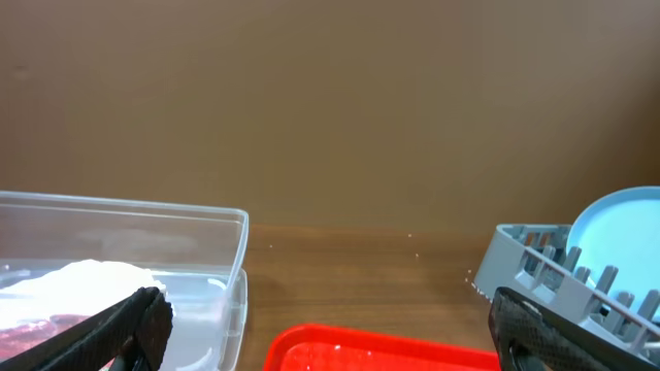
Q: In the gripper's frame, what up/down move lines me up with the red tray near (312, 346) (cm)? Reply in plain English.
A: In the tool frame, the vertical correction needed to align with the red tray near (312, 346) is 25.0cm down.
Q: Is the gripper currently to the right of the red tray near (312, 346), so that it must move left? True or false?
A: True.
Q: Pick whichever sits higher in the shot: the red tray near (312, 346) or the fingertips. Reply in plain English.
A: The fingertips are higher in the shot.
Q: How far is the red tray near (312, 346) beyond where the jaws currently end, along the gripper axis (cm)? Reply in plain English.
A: The approach depth from the fingertips to the red tray near (312, 346) is about 18.3cm.
